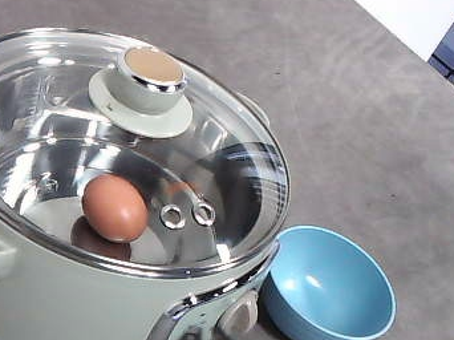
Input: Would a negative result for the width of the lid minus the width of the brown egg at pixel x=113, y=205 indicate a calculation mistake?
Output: yes
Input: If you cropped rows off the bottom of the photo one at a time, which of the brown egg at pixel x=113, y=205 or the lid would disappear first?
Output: the brown egg
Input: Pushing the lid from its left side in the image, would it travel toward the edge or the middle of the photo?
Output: the middle
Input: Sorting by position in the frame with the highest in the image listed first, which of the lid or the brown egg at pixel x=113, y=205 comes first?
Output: the lid
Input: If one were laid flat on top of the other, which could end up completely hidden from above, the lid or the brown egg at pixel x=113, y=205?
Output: the brown egg
